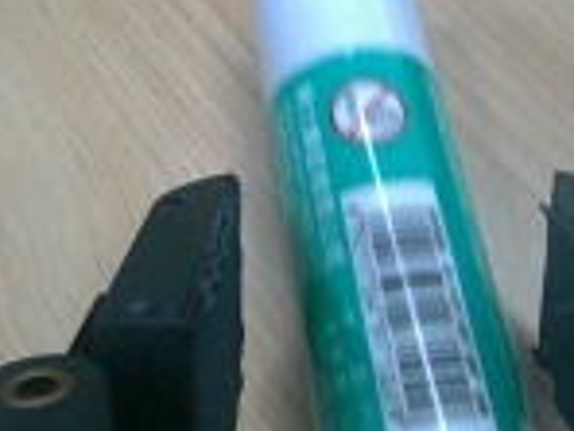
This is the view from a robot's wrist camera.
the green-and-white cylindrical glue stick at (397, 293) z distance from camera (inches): 3.8
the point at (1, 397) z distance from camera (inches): 2.6
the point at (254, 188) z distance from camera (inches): 5.3
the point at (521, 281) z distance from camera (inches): 4.8
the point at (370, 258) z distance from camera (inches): 3.9
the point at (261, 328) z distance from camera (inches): 4.8
